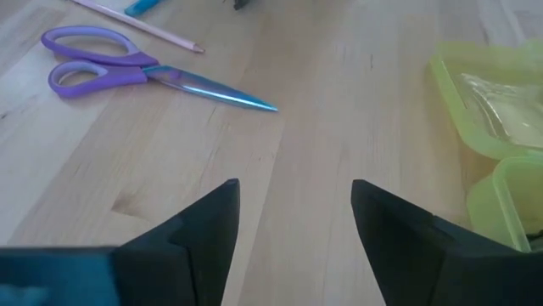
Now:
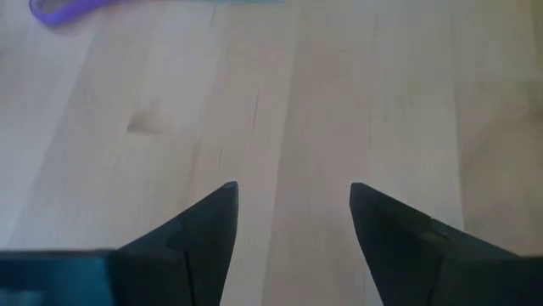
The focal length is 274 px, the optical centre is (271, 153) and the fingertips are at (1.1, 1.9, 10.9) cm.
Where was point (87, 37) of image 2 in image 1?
[95, 113]
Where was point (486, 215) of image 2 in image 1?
out of view
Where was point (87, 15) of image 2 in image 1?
[100, 93]
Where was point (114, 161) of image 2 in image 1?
[90, 239]
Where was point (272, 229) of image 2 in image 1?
out of view
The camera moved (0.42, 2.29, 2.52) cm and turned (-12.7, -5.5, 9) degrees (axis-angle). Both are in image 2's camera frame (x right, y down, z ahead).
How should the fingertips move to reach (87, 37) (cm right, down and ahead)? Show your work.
In image 1: (95, 113)
Lens distortion: small
With the camera's turn undone = (95, 113) rotated by (12.7, 5.5, -9) degrees = (114, 79)
Shift in y = 79 - 37 = 42 px
Pixels from centre = 79 - 153 = -74 px
Depth = (focal length * move down - pixels from centre * move ahead) / shift = (274 * 2.29 - (-74) * 2.52) / 42 = (627.46 - (-186.48)) / 42 = 813.94 / 42 = 19.4 cm
Right of the camera ~ -13.2 cm
Down from the camera ~ -8.3 cm
From the fingertips = (right, down, depth) - fingertips = (-13.2, -8.3, 19.4) - (1.1, 1.9, 10.9) = (-14.3, -10.2, 8.5) cm
Between the fingers? no
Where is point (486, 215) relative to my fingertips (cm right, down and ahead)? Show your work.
In image 1: out of view, so can't triangulate
Estimated depth ~ 13.0 cm
Right of the camera ~ 10.4 cm
Down from the camera ~ 3.0 cm
From the fingertips = (right, down, depth) - fingertips = (10.4, 3.0, 13.0) - (1.1, 1.9, 10.9) = (9.3, 1.1, 2.1) cm
Between the fingers? no
